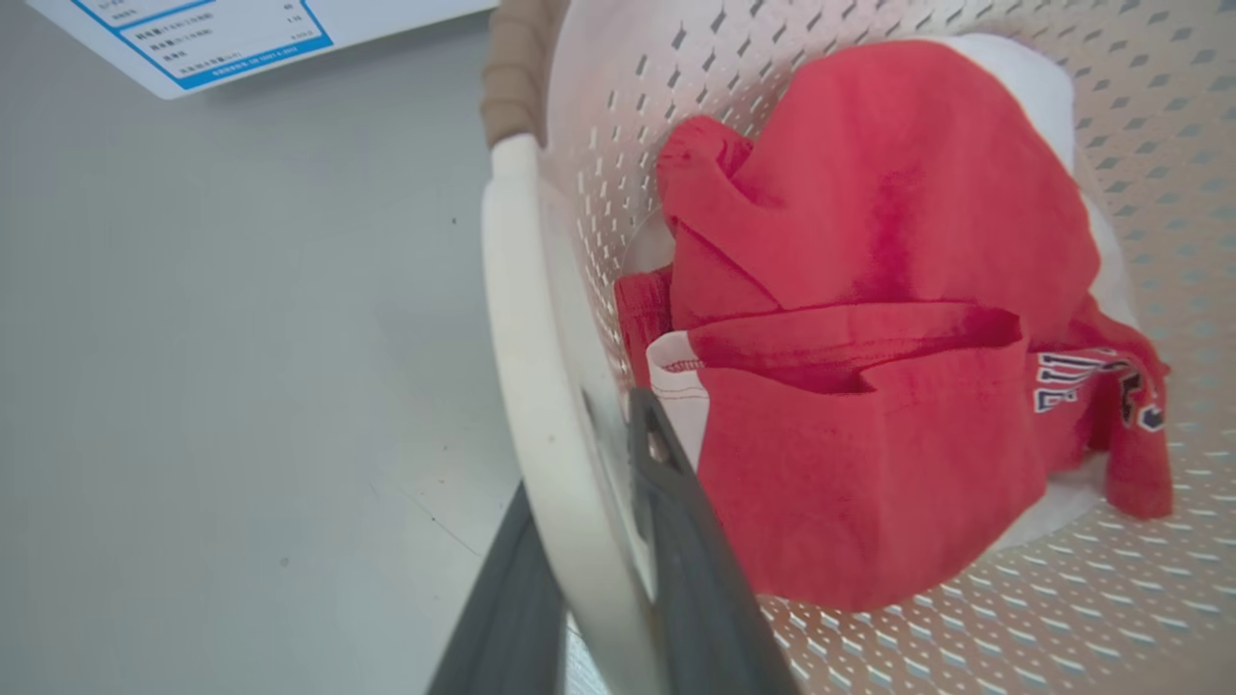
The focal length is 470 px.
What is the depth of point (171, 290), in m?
0.232
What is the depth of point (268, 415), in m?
0.233
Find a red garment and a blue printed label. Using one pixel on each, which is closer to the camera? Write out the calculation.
Red garment: at (877, 486), depth ~ 13.8 cm
Blue printed label: at (208, 40), depth ~ 19.3 cm
Comparison: 13.8 < 19.3
Answer: red garment
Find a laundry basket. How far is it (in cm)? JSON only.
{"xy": [1024, 609], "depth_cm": 16.2}
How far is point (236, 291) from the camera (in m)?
0.234
